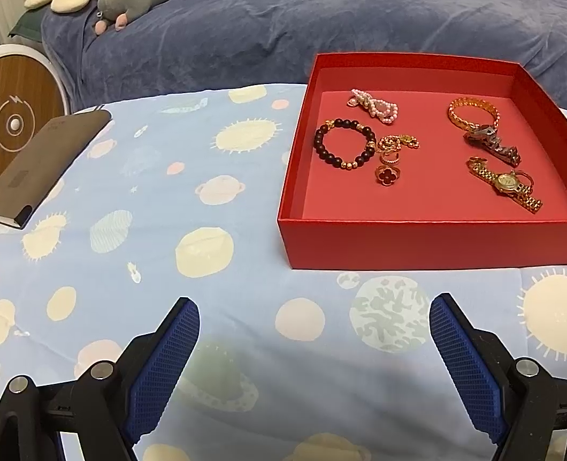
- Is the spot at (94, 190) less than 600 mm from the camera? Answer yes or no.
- yes
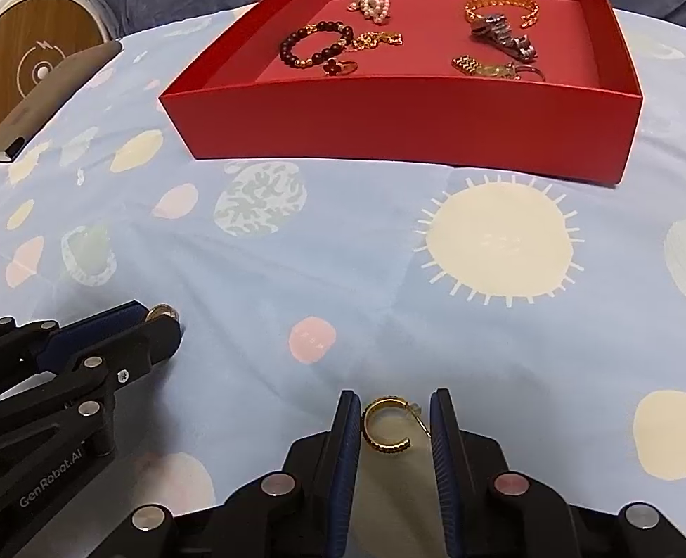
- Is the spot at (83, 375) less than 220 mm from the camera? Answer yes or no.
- yes
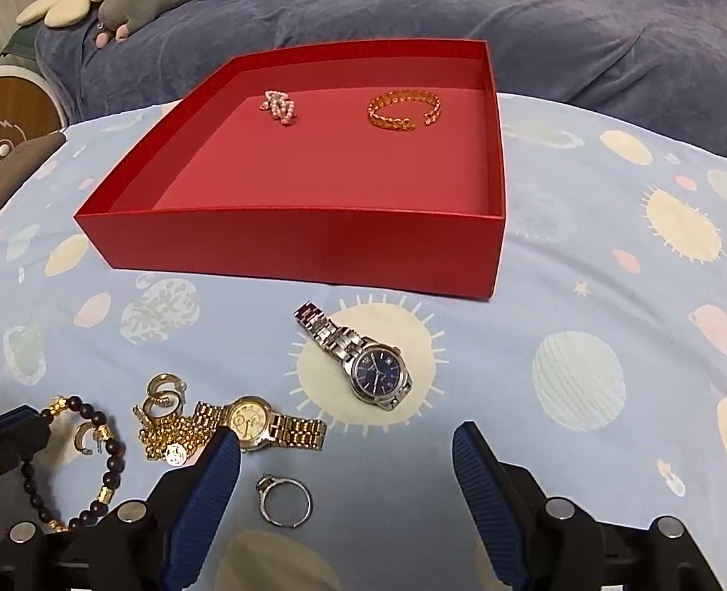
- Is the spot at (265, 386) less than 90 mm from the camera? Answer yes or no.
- no
